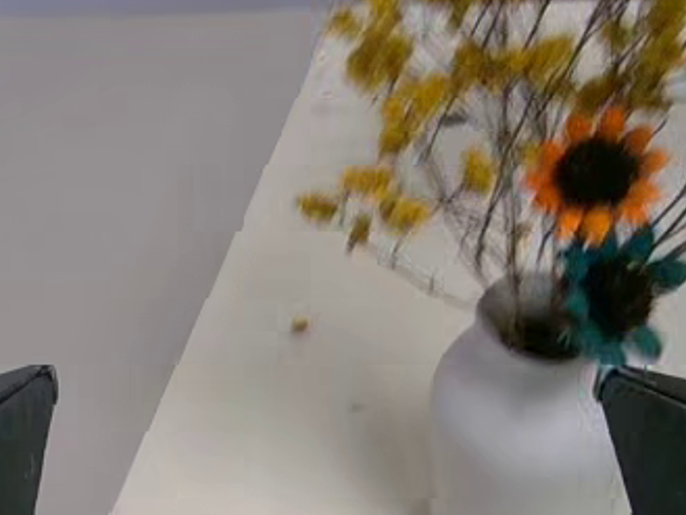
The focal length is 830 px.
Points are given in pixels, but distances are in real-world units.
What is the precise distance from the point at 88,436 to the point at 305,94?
34.0 cm

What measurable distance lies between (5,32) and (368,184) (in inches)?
26.84

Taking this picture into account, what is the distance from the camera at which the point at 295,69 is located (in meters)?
0.694

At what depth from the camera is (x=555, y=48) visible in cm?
22.5

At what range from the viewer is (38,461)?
0.092 metres

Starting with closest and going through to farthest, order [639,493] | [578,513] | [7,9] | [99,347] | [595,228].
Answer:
[639,493] → [595,228] → [578,513] → [99,347] → [7,9]

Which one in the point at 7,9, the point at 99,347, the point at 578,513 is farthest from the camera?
the point at 7,9

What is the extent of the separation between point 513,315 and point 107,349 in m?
0.278

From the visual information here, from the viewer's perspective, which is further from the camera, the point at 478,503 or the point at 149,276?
the point at 149,276

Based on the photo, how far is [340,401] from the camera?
431mm

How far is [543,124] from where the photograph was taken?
239 mm

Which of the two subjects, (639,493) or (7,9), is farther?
(7,9)

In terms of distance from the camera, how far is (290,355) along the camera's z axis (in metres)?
0.459

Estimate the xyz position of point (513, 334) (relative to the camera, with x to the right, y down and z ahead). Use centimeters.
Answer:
(5.7, 2.7, 28.6)

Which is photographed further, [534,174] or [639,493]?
[534,174]

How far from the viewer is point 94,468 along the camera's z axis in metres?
0.414

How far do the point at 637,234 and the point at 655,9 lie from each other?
0.205 feet

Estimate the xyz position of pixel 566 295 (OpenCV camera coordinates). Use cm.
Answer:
(6.9, 1.2, 26.8)

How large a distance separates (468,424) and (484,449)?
0.010m

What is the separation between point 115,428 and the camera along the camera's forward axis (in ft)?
1.423

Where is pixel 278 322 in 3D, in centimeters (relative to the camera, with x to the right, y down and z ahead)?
(-3.8, 3.8, 48.0)

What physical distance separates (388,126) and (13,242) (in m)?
0.400

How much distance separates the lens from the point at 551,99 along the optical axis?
0.229m
